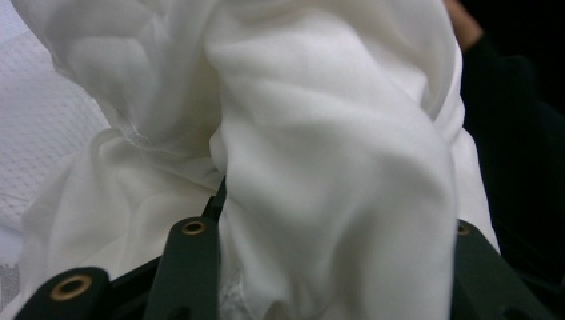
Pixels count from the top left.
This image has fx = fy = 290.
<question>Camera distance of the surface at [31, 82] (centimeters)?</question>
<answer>Around 26.9 cm.</answer>
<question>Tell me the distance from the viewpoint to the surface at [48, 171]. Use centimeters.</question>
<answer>Around 22.7 cm.</answer>
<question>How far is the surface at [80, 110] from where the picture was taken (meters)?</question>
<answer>Around 0.274 m.</answer>
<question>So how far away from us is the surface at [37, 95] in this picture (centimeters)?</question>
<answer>Around 26.4 cm.</answer>
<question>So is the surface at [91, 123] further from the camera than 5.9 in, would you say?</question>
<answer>Yes.</answer>
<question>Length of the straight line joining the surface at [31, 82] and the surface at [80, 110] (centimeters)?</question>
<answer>Around 5.0 cm.</answer>
